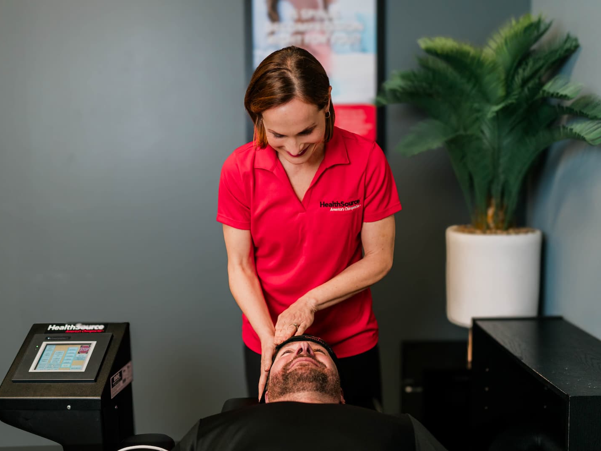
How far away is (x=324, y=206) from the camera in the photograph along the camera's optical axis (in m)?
1.63

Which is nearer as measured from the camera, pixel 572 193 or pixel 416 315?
pixel 572 193

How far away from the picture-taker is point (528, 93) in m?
2.23

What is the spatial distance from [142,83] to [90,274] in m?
0.97

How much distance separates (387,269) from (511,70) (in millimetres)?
1143

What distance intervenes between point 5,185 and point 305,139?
196cm

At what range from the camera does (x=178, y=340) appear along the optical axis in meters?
2.88

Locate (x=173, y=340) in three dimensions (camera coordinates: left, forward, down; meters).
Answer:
(0.64, 2.88, 0.58)

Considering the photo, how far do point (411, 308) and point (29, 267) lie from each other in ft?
6.31

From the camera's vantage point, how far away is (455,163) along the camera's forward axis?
249cm

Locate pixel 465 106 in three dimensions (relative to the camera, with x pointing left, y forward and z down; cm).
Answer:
(-70, 240, -51)

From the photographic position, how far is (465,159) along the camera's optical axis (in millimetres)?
2442

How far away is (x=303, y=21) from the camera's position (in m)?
2.66

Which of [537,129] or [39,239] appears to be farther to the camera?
[39,239]

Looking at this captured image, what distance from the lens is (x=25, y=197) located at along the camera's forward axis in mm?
2771

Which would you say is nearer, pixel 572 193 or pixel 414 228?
pixel 572 193

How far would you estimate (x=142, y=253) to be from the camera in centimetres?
283

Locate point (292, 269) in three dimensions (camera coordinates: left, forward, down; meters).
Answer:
(0.02, 1.72, 0.13)

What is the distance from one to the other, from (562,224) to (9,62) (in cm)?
262

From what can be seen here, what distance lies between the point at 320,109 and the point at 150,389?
80.1 inches

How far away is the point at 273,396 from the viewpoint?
4.77ft
